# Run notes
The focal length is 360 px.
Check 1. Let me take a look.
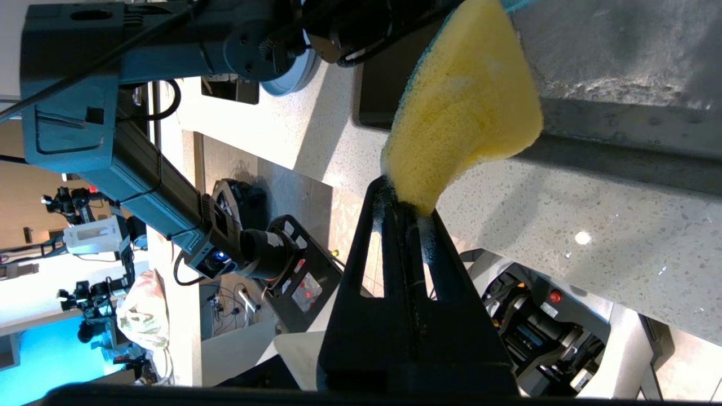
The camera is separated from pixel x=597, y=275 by 0.31 metres.
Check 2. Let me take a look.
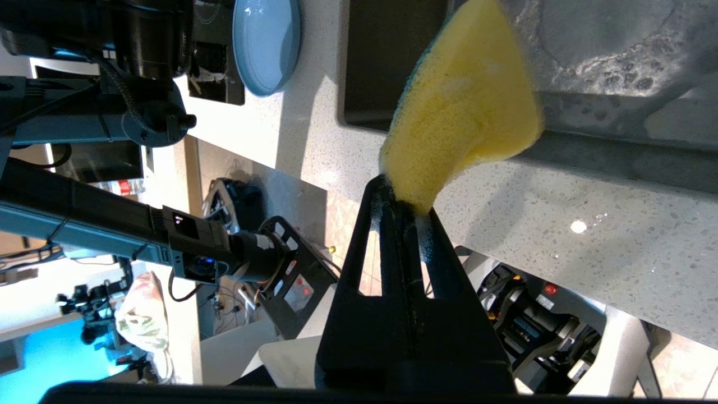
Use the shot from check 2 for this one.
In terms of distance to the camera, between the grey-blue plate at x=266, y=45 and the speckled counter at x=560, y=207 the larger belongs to the grey-blue plate.
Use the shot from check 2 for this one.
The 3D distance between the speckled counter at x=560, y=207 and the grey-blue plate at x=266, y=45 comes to 0.52 metres.
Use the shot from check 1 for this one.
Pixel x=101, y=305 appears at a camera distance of 1.98 metres.
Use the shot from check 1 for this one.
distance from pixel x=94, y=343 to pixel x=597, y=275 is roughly 5.99 metres
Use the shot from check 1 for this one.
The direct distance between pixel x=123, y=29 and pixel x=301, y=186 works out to 1.96 metres.
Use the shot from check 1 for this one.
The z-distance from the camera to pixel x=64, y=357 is 4.40 metres.
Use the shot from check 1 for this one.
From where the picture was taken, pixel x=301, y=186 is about 2.24 metres away.
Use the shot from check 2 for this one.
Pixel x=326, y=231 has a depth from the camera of 2.05 metres.
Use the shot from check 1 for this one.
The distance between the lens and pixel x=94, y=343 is 4.69 metres.
